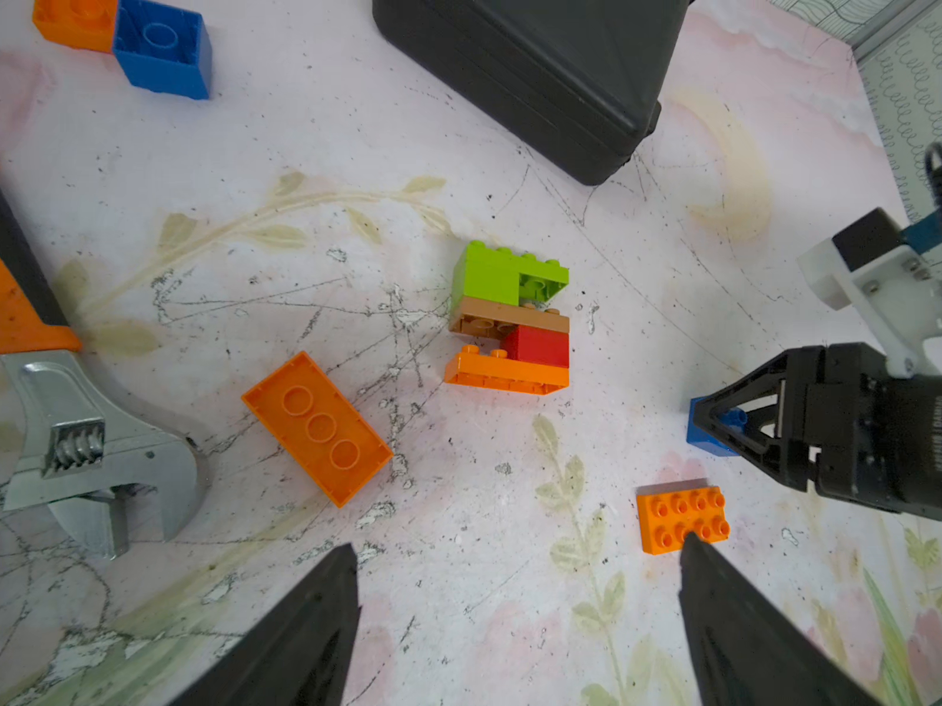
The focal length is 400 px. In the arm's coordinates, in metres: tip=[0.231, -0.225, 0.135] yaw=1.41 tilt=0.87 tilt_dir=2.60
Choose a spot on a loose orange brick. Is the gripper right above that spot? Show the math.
Loose orange brick: pixel (679, 519)
Where the gripper would land: (424, 525)
Gap right in the picture ≈ 0.158 m
Gap up in the picture ≈ -0.002 m
Picture right, in the arm's axes = (cos(yaw), sin(yaw)) = (cos(1.41), sin(1.41)) = (0.160, 0.987)
Picture up, in the arm's axes = (-sin(yaw), cos(yaw)) = (-0.987, 0.160)
Move = gap right × picture right + gap up × picture up = 0.158 × (0.160, 0.987) + (-0.002) × (-0.987, 0.160) = (0.027, 0.156) m
Goal = tip + move = (0.231, -0.225) + (0.027, 0.156) = (0.258, -0.069) m
Length of the move = √(0.027² + 0.156²) = 0.158 m
Lined up (within 0.02 m)? 0.158 ≥ 0.02, so no
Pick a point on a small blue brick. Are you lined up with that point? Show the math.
Small blue brick: pixel (697, 435)
Where the gripper would land: (424, 525)
Gap right in the picture ≈ 0.183 m
Gap up in the picture ≈ 0.048 m
Picture right, in the arm's axes = (cos(yaw), sin(yaw)) = (cos(1.41), sin(1.41)) = (0.160, 0.987)
Picture up, in the arm's axes = (-sin(yaw), cos(yaw)) = (-0.987, 0.160)
Move = gap right × picture right + gap up × picture up = 0.183 × (0.160, 0.987) + 0.048 × (-0.987, 0.160) = (-0.018, 0.188) m
Goal = tip + move = (0.231, -0.225) + (-0.018, 0.188) = (0.213, -0.037) m
Length of the move = √((-0.018)² + 0.188²) = 0.189 m
Lined up (within 0.02 m)? 0.189 ≥ 0.02, so no
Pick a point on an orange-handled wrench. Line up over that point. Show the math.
Orange-handled wrench: pixel (86, 440)
Where the gripper would land: (424, 525)
Gap right in the picture ≈ -0.133 m
Gap up in the picture ≈ 0.033 m
Picture right, in the arm's axes = (cos(yaw), sin(yaw)) = (cos(1.41), sin(1.41)) = (0.160, 0.987)
Picture up, in the arm's axes = (-sin(yaw), cos(yaw)) = (-0.987, 0.160)
Move = gap right × picture right + gap up × picture up = -0.133 × (0.160, 0.987) + 0.033 × (-0.987, 0.160) = (-0.054, -0.126) m
Goal = tip + move = (0.231, -0.225) + (-0.054, -0.126) = (0.177, -0.351) m
Length of the move = √((-0.054)² + (-0.126)²) = 0.137 m
Lined up before moving (within 0.02 m)? 0.137 ≥ 0.02, so no
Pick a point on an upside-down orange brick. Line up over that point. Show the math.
Upside-down orange brick: pixel (317, 427)
Where the gripper would land: (424, 525)
Gap right in the picture ≈ -0.054 m
Gap up in the picture ≈ 0.042 m
Picture right, in the arm's axes = (cos(yaw), sin(yaw)) = (cos(1.41), sin(1.41)) = (0.160, 0.987)
Picture up, in the arm's axes = (-sin(yaw), cos(yaw)) = (-0.987, 0.160)
Move = gap right × picture right + gap up × picture up = -0.054 × (0.160, 0.987) + 0.042 × (-0.987, 0.160) = (-0.050, -0.047) m
Goal = tip + move = (0.231, -0.225) + (-0.050, -0.047) = (0.181, -0.272) m
Length of the move = √((-0.050)² + (-0.047)²) = 0.069 m
Lined up before moving (within 0.02 m)? 0.069 ≥ 0.02, so no
